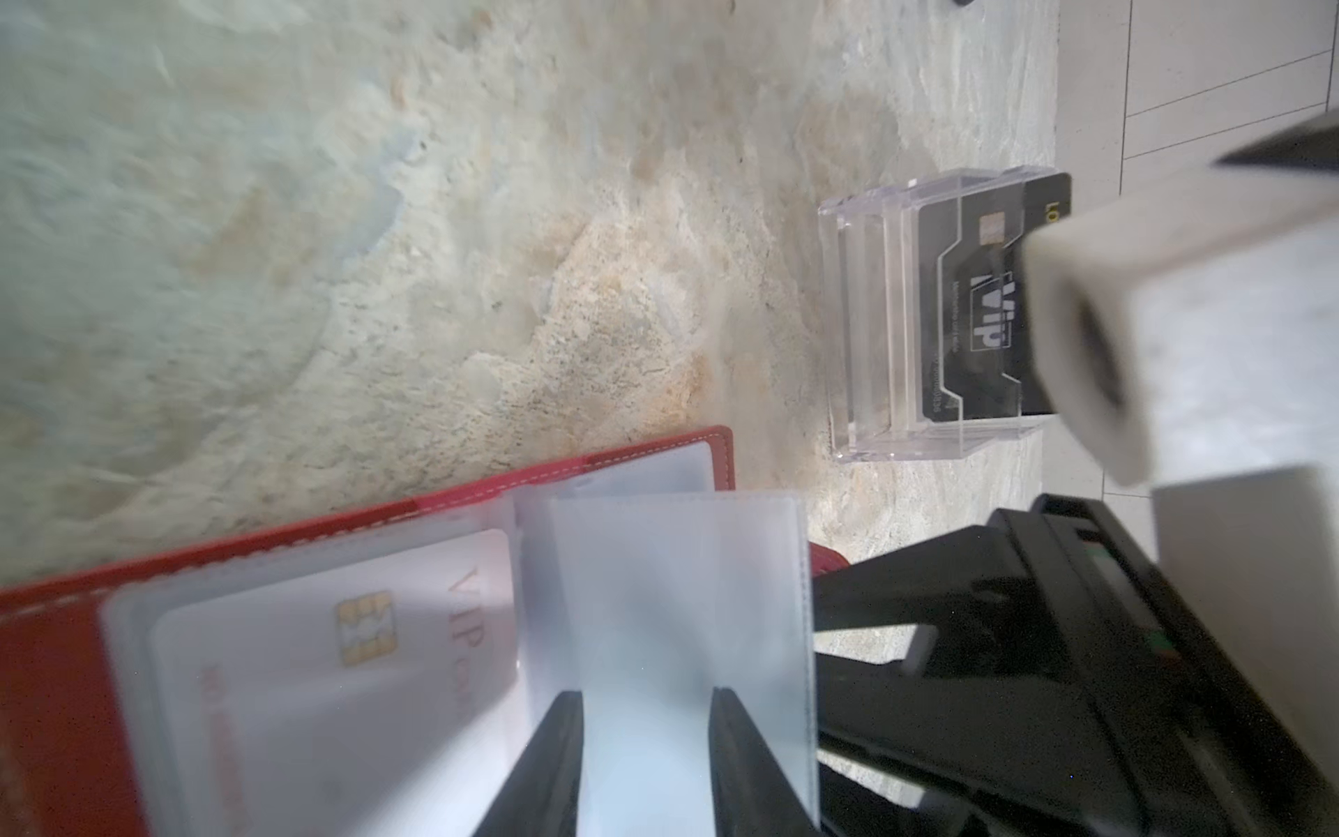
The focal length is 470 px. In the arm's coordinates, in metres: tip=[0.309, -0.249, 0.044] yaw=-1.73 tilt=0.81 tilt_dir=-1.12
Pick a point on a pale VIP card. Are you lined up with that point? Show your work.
Pale VIP card: pixel (326, 653)
Spot straight below the gripper: (570, 661)
Gap right in the picture ≈ -0.048 m
Gap up in the picture ≈ 0.015 m
Picture right, in the arm's axes = (cos(yaw), sin(yaw)) = (cos(-1.73), sin(-1.73)) = (-0.159, -0.987)
Picture up, in the arm's axes = (-sin(yaw), cos(yaw)) = (0.987, -0.159)
Move = gap right × picture right + gap up × picture up = -0.048 × (-0.159, -0.987) + 0.015 × (0.987, -0.159) = (0.022, 0.045) m
Goal = tip + move = (0.309, -0.249) + (0.022, 0.045) = (0.331, -0.204) m
Distance to move = √(0.022² + 0.045²) = 0.050 m
Lined up (within 0.02 m)? 0.050 ≥ 0.02, so no
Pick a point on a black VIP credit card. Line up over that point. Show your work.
Black VIP credit card: pixel (971, 319)
Spot straight below the gripper: (570, 661)
Gap right in the picture ≈ 0.181 m
Gap up in the picture ≈ 0.096 m
Picture right, in the arm's axes = (cos(yaw), sin(yaw)) = (cos(-1.73), sin(-1.73)) = (-0.159, -0.987)
Picture up, in the arm's axes = (-sin(yaw), cos(yaw)) = (0.987, -0.159)
Move = gap right × picture right + gap up × picture up = 0.181 × (-0.159, -0.987) + 0.096 × (0.987, -0.159) = (0.066, -0.194) m
Goal = tip + move = (0.309, -0.249) + (0.066, -0.194) = (0.375, -0.443) m
Distance to move = √(0.066² + (-0.194)²) = 0.205 m
Already lined up (within 0.02 m)? 0.205 ≥ 0.02, so no
